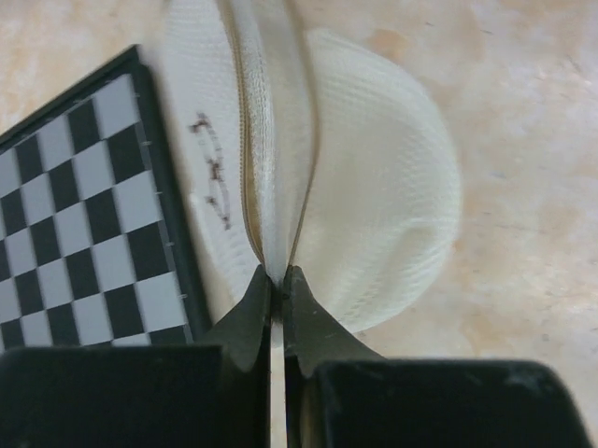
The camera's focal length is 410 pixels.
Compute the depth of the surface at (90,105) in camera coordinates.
11.5 in
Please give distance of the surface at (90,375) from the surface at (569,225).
8.4 in
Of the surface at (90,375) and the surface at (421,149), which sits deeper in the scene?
the surface at (421,149)
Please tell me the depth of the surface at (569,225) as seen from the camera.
7.5 in
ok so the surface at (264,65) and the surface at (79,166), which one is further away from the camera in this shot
the surface at (79,166)
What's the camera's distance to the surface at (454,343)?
8.4 in
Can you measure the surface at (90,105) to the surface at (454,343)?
11.5 in
